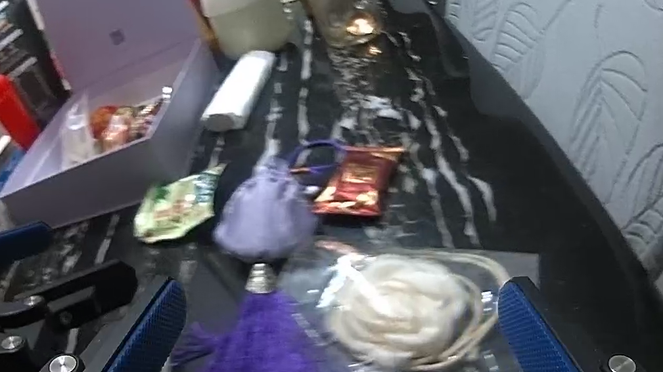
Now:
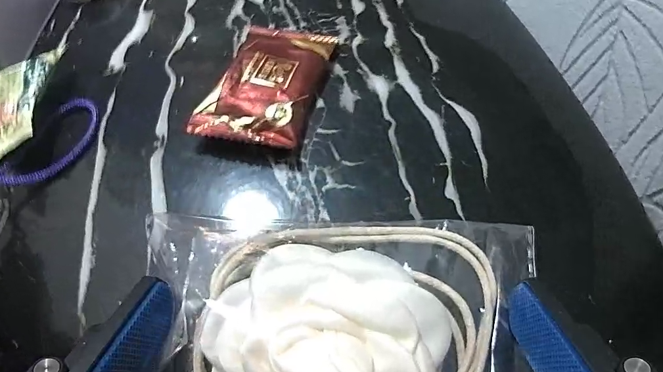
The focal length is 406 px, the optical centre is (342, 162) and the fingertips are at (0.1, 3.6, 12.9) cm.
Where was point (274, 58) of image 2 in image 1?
[362, 165]
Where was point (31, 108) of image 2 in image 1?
[208, 203]
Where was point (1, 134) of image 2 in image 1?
[183, 219]
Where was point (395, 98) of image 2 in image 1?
[439, 180]
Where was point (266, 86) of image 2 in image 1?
[359, 183]
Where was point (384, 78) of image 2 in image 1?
[431, 169]
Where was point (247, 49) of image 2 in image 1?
[345, 161]
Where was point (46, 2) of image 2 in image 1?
[191, 132]
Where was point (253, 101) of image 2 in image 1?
[352, 192]
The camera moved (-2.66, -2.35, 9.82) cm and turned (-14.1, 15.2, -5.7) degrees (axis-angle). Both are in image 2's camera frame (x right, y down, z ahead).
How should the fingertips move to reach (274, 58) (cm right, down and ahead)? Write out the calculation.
Same point in image 1: (362, 165)
Lens distortion: too large to triangulate
Depth by eye ≈ 15.8 cm
Right of the camera ≈ -2.8 cm
Down from the camera ≈ -4.2 cm
Offset = (right, down, depth) - fingertips = (-2.8, -4.2, 15.8) - (0.1, 3.6, 12.9) = (-2.9, -7.8, 2.9) cm
Between the fingers? no
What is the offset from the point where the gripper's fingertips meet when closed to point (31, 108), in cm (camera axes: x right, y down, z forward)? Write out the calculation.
Same point in image 1: (208, 203)
Lens distortion: too large to triangulate
Depth by eye ≈ 13.5 cm
Right of the camera ≈ -13.3 cm
Down from the camera ≈ -2.3 cm
Offset = (right, down, depth) - fingertips = (-13.3, -2.3, 13.5) - (0.1, 3.6, 12.9) = (-13.4, -5.9, 0.6) cm
Between the fingers? no
